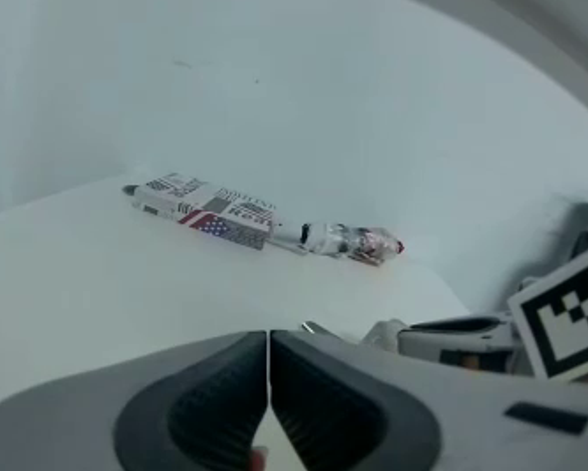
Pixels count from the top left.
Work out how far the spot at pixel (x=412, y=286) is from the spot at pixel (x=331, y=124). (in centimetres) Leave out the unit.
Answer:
37.4
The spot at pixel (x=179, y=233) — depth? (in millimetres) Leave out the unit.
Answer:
414
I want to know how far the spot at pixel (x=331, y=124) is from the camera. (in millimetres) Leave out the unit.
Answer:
530
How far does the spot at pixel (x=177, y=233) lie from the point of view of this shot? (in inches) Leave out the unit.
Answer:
16.2
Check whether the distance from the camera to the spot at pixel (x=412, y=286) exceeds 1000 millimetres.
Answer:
no
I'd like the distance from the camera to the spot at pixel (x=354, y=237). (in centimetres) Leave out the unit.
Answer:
53.5
